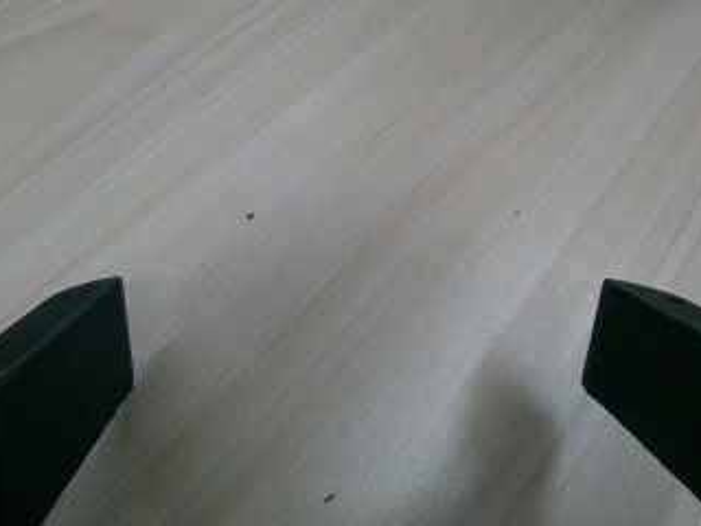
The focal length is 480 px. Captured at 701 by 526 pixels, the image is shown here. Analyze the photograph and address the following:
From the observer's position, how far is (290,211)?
12.1cm

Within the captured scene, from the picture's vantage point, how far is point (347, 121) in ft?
0.448

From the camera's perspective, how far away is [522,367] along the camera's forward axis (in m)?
0.113

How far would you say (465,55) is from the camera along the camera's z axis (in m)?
0.155

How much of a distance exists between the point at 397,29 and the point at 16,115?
0.117m

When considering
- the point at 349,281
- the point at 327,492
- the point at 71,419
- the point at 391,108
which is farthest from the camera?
the point at 391,108

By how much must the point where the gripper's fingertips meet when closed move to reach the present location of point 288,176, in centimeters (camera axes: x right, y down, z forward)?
(-1.8, -3.1, 1.2)

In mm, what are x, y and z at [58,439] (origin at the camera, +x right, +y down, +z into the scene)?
(-41, 25, 64)

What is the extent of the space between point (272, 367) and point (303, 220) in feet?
0.125

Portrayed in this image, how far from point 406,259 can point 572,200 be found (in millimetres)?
52

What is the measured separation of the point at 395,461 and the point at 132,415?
5.6cm

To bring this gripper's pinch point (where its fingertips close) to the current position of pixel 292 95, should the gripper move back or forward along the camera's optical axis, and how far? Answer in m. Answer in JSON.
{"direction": "forward", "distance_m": 0.024}

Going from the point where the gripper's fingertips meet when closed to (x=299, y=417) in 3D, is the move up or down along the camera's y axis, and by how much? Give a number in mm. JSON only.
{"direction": "down", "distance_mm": 25}

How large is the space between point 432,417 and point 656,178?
0.325 feet

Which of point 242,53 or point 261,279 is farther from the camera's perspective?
point 242,53

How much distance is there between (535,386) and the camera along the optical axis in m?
0.111

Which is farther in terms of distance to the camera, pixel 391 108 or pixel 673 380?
pixel 391 108

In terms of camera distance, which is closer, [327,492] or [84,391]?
[84,391]

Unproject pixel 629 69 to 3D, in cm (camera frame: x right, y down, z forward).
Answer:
(9.2, -6.4, 16.3)

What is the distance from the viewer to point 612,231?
133mm

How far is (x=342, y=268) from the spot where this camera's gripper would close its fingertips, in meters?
0.008

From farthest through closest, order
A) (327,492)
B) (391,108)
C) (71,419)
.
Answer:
(391,108) > (327,492) > (71,419)

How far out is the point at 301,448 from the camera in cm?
9.8

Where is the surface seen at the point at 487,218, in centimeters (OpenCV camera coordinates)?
(3.6, -1.2, 12.9)

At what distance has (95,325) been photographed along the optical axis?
2.83 inches

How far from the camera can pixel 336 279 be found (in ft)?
0.378

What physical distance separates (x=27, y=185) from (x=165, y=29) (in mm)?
65
